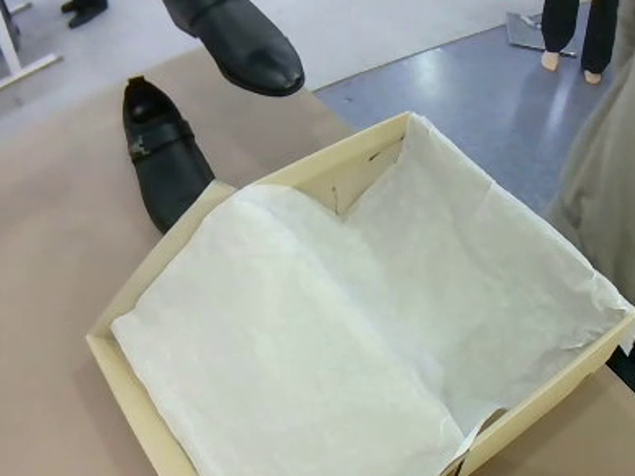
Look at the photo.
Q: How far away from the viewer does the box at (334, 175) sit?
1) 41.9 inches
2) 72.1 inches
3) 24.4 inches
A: 3
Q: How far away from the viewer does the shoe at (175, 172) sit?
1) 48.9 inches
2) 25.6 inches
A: 2
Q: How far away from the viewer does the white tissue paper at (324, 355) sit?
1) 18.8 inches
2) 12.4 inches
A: 1
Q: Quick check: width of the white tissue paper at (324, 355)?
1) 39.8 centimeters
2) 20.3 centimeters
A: 1
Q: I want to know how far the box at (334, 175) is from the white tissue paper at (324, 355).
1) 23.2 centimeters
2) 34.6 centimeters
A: 1
